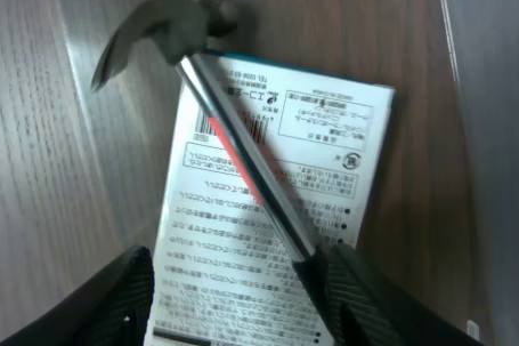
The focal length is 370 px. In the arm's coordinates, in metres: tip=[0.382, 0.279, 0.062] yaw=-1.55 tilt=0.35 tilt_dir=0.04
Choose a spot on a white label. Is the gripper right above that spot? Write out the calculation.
White label: at (230, 298)
Going straight down, the gripper lands at: (235, 223)
Offset right in the image ≈ -0.002 m
Offset up in the image ≈ -0.029 m
Image right, in the arm's axes = (cos(yaw), sin(yaw)) = (cos(-1.55), sin(-1.55)) = (0.021, -1.000)
Image up, in the arm's axes = (-sin(yaw), cos(yaw)) = (1.000, 0.021)
Move = offset right · image right + offset up · image up = -0.002 · (0.021, -1.000) + (-0.029) · (1.000, 0.021) = (-0.029, 0.001) m
Goal = tip + move = (0.382, 0.279) + (-0.029, 0.001) = (0.353, 0.280) m
Distance to move = √((-0.029)² + 0.001²) = 0.029 m
Lined up (within 0.02 m)? 0.029 ≥ 0.02, so no
